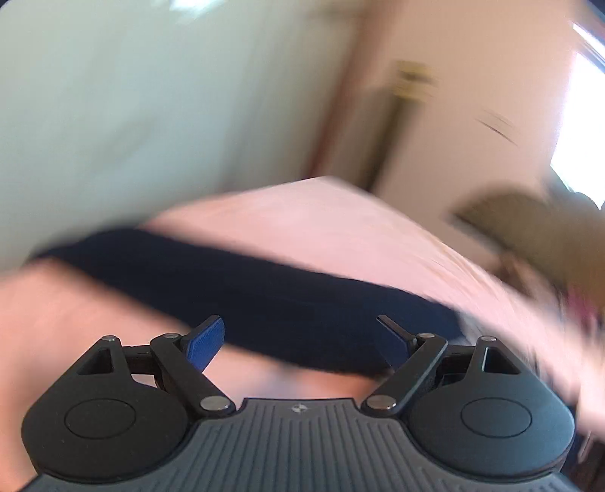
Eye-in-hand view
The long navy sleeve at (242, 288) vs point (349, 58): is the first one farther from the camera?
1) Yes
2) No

2

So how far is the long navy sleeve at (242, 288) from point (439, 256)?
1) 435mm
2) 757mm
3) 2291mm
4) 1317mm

1

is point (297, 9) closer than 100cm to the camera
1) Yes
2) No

1

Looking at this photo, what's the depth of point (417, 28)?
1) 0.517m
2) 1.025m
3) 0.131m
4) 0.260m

2

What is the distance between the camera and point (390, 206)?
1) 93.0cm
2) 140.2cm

2

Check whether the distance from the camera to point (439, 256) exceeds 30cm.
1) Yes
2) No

1

